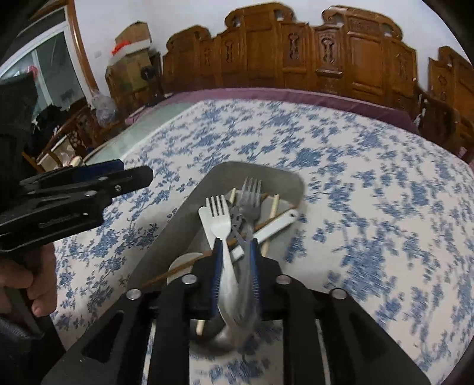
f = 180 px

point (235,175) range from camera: 252 mm
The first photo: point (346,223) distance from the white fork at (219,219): 161 mm
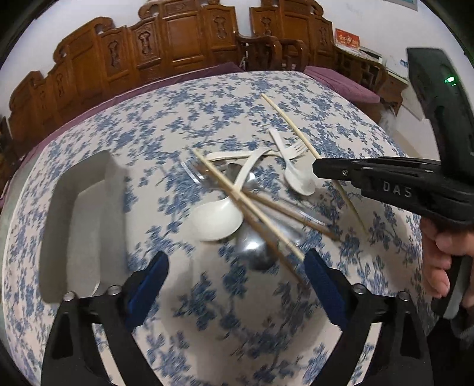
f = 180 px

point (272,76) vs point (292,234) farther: point (272,76)
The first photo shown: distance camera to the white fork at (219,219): 207 mm
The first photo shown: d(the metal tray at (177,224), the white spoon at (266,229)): 100 mm
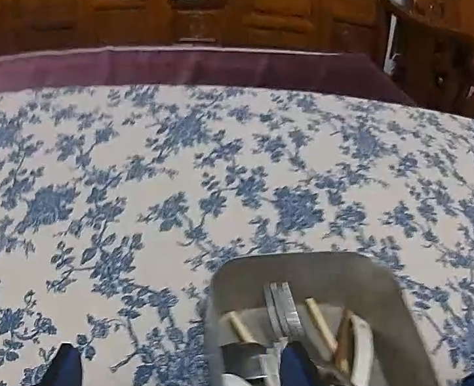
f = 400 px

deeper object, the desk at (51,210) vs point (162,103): point (162,103)
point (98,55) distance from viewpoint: 1008 mm
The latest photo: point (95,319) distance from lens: 253 mm
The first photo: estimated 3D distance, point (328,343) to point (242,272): 130 mm
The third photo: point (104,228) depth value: 326 mm
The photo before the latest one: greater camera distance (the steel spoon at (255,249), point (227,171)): point (227,171)
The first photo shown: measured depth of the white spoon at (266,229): 194 mm
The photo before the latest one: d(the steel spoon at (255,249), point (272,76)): 557 mm
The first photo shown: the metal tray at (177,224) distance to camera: 199 mm
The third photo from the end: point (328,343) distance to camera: 50 mm
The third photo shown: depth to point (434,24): 871 mm
